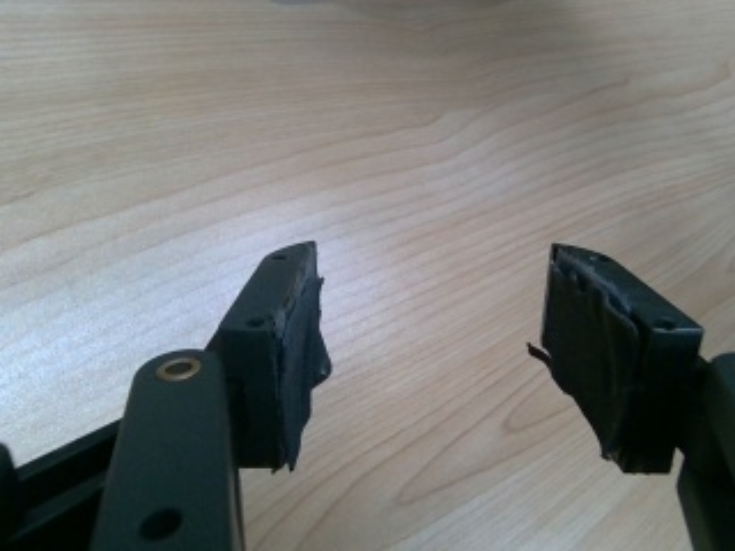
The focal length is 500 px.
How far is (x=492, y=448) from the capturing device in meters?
0.17

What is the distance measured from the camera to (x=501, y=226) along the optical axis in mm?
215

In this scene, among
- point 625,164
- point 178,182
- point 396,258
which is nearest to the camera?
point 178,182

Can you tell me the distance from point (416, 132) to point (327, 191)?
5.6 centimetres

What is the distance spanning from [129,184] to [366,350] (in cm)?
9.4

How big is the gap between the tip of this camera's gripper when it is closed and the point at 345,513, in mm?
76

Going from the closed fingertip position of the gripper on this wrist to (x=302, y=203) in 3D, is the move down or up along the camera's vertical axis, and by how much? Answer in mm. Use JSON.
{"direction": "up", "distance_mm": 33}

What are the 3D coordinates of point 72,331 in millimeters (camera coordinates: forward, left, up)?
(139, 81, -16)

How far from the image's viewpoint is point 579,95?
0.28 meters

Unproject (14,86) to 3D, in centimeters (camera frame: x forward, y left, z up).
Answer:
(15.9, 11.1, 6.0)

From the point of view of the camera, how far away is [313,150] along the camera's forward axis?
0.632 ft

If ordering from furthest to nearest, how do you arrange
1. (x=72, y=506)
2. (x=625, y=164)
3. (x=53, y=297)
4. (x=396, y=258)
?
(x=625, y=164) > (x=396, y=258) > (x=53, y=297) > (x=72, y=506)

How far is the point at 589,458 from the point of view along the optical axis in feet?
0.61

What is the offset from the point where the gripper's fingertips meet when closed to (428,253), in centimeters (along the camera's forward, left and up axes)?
(8.2, -1.0, 1.5)

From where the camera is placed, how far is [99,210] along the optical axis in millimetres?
154

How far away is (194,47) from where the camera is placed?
7.47 inches

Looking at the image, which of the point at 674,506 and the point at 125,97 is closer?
the point at 125,97

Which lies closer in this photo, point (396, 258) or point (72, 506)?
point (72, 506)

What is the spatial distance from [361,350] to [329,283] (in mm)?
26

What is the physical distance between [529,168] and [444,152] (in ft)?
0.15

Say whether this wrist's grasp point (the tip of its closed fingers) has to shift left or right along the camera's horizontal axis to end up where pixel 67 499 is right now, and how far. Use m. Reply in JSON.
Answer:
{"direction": "left", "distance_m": 0.050}

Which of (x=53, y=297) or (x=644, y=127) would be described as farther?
(x=644, y=127)

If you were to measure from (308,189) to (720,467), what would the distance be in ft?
0.49

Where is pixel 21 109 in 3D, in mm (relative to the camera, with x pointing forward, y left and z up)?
(157, 108, 52)

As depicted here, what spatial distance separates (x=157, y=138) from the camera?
0.558 ft

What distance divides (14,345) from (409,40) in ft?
0.67

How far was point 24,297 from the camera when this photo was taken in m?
0.14
